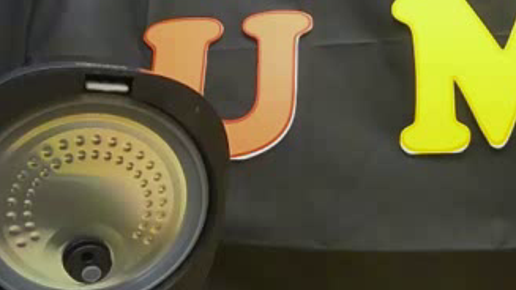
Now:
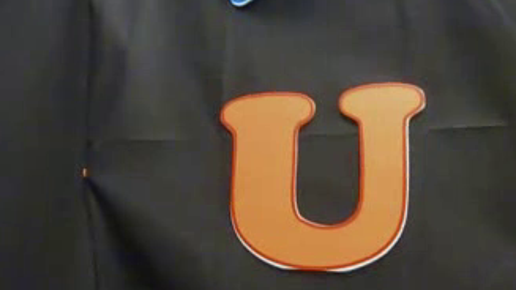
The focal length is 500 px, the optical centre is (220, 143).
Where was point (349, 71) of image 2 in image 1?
[252, 2]
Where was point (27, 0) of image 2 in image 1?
out of view
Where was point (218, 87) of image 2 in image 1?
[143, 14]
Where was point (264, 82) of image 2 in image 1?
[181, 10]
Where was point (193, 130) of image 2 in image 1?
[119, 47]
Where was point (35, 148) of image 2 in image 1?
out of view
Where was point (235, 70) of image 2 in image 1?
[159, 1]
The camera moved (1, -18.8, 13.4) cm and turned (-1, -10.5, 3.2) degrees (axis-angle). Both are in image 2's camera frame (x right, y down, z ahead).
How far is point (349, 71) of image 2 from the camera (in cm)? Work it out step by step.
Same point in image 1: (252, 2)
Lens distortion: too large to triangulate
Depth ≈ 69.9 cm
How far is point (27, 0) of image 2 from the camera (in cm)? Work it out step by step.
Same point in image 1: out of view, so can't triangulate
Depth ≈ 84.4 cm
